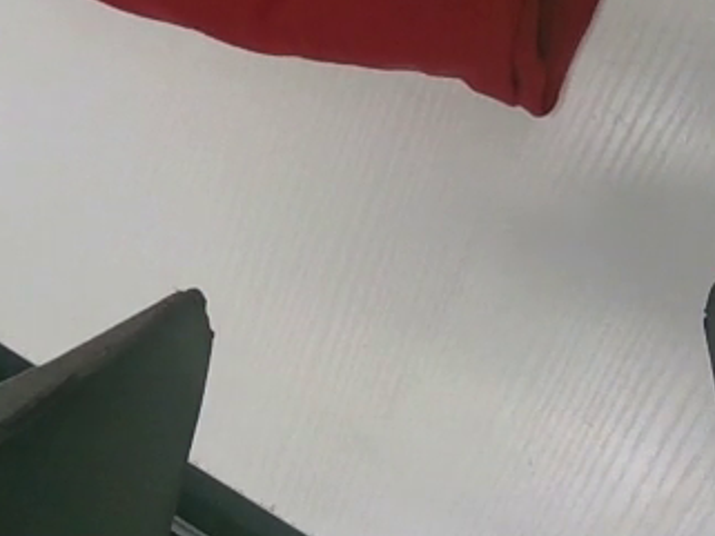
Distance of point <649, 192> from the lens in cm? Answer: approximately 28.4 centimeters
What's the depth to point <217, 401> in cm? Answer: approximately 35.8 centimeters
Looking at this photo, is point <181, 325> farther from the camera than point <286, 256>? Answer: no
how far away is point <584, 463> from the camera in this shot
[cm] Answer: approximately 30.4 centimeters
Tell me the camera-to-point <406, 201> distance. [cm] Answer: approximately 31.7 centimeters
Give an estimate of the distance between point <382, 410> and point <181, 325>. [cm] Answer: approximately 20.0 centimeters
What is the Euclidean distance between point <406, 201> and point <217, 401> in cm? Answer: approximately 11.4 centimeters
